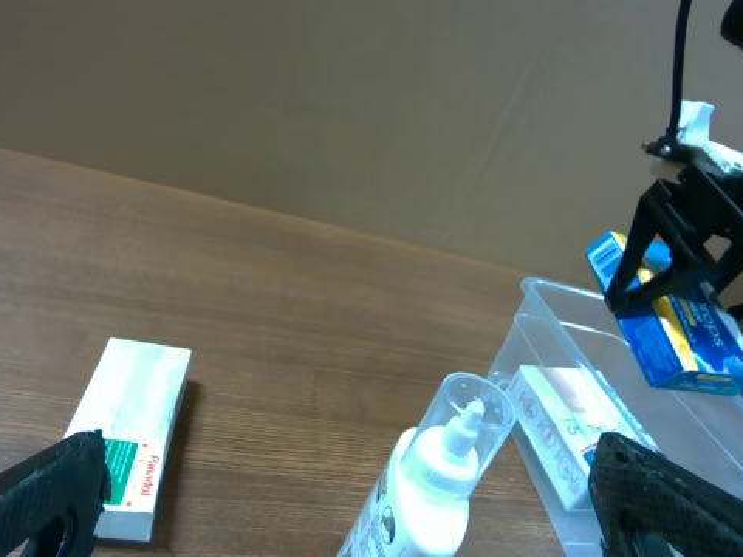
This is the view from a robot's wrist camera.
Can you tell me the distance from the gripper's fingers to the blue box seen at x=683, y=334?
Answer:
31.0 centimetres
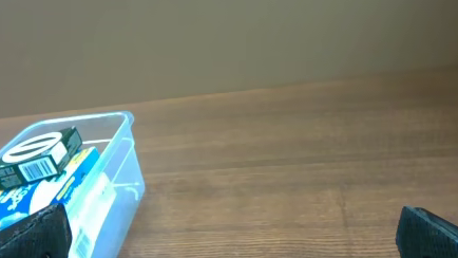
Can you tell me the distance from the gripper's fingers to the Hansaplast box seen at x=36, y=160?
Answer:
29.8 centimetres
